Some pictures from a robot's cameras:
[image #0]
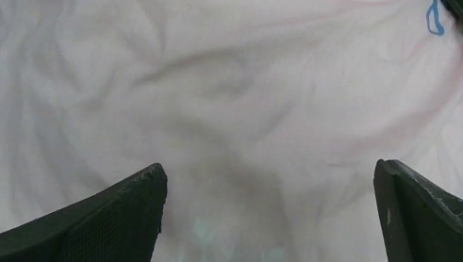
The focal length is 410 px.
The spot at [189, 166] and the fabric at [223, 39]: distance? Approximately 0.064 m.
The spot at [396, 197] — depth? Approximately 0.116 m.
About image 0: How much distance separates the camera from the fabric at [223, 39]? Approximately 0.197 m.
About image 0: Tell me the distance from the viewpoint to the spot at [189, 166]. Approximately 0.207 m.
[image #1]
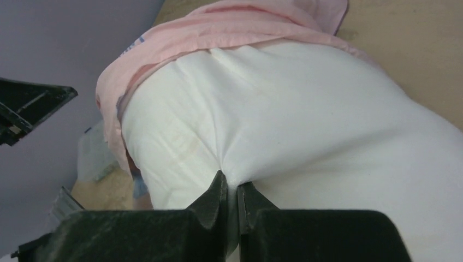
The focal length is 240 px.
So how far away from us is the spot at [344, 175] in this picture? Approximately 0.156 m.
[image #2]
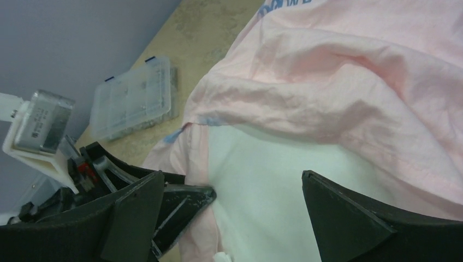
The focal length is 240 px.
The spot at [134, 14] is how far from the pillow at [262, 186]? Approximately 0.547 m.
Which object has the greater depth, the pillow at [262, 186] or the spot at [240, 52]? The spot at [240, 52].
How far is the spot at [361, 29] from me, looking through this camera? Approximately 0.199 m.
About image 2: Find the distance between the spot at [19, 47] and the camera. Approximately 0.446 m.
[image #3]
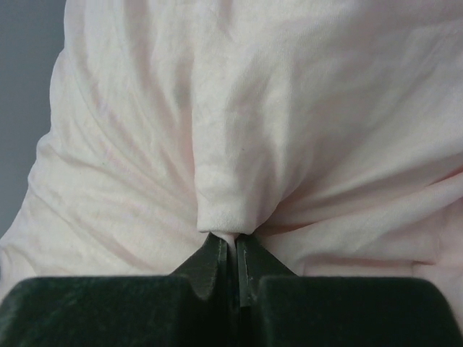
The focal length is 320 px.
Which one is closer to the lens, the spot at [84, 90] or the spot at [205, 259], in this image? The spot at [205, 259].
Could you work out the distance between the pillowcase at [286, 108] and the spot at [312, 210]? Approximately 0.047 m.
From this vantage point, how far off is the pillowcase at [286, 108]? Approximately 0.117 m.
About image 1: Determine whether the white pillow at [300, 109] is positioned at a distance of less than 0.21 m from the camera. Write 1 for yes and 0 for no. 1
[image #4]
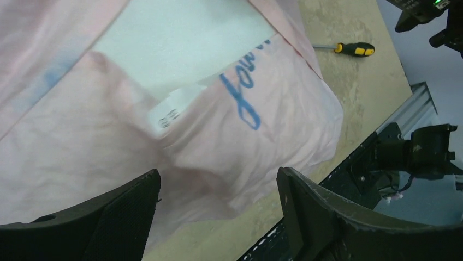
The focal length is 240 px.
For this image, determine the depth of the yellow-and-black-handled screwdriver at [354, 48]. Approximately 0.484 m.
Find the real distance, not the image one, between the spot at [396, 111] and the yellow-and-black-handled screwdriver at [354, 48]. Approximately 0.205 m.
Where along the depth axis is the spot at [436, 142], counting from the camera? Approximately 0.387 m.
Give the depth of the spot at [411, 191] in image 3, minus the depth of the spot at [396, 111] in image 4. -0.441 m.
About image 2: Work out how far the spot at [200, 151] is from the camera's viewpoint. Approximately 0.265 m.
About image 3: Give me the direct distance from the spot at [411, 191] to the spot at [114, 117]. Approximately 0.142 m.
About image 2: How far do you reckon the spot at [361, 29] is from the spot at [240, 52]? Approximately 0.126 m.
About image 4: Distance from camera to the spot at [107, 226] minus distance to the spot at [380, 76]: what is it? Approximately -0.472 m.
